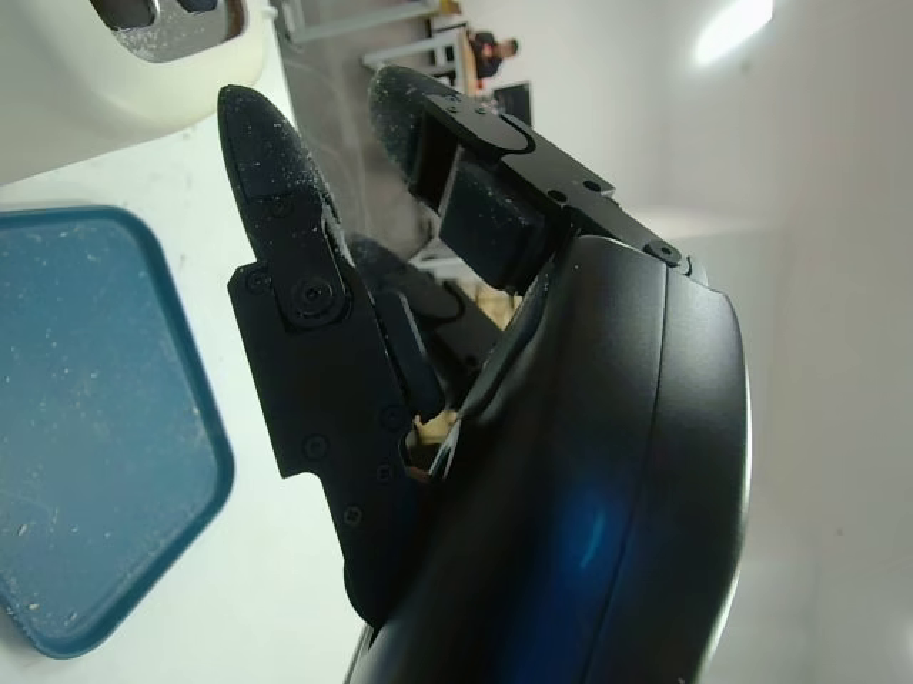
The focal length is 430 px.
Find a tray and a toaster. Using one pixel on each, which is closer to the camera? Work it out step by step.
Tray: at (87, 429), depth: about 25.7 cm
Toaster: at (129, 71), depth: about 11.8 cm
Comparison: 11.8 < 25.7
Answer: toaster
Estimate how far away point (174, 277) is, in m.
0.33
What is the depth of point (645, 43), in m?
3.46
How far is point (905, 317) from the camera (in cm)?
232.6
